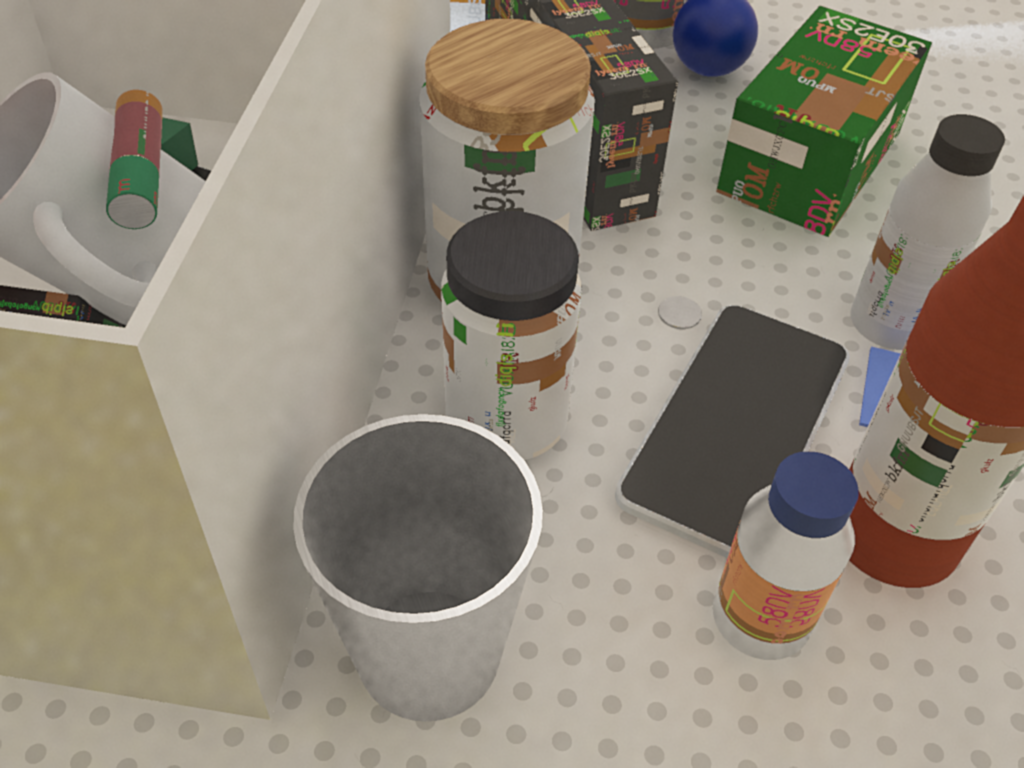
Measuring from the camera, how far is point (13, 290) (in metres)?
0.44

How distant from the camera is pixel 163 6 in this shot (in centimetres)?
61.9

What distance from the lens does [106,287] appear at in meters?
0.39

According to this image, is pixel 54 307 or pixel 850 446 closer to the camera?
pixel 54 307

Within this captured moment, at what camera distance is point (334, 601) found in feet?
1.13

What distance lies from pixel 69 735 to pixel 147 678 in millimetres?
41

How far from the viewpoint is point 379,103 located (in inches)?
18.25

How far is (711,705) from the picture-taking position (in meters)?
0.43

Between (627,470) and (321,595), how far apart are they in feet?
0.61

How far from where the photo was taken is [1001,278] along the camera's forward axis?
0.36 metres

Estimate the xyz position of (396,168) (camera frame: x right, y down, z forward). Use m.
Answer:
(-0.056, -0.105, 0.515)

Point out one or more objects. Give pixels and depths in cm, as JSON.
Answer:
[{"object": "jar", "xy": [503, 129], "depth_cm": 47.1}, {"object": "box", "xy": [820, 118], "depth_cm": 58.4}]

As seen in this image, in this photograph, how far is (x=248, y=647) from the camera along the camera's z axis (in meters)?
0.38

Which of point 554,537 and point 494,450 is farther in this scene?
point 554,537

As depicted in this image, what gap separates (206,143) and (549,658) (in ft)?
1.31

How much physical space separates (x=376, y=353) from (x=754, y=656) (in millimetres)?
228

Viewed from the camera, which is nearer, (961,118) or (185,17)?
(961,118)

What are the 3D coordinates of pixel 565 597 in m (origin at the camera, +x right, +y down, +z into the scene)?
(0.023, 0.093, 0.463)
